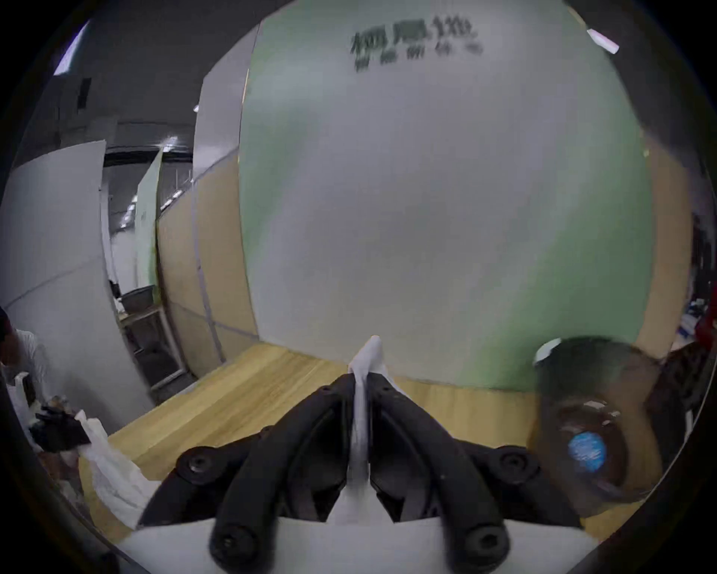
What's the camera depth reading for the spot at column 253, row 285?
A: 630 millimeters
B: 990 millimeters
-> A
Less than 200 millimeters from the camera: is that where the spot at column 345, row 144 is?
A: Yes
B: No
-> B
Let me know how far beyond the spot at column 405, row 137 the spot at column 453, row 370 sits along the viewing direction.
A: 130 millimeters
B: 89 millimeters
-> B
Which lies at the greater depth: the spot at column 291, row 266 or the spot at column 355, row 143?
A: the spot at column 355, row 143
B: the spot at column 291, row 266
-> B
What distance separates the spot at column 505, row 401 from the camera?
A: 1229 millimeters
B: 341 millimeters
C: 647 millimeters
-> B
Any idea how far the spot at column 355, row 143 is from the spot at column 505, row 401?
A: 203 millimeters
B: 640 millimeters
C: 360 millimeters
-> B
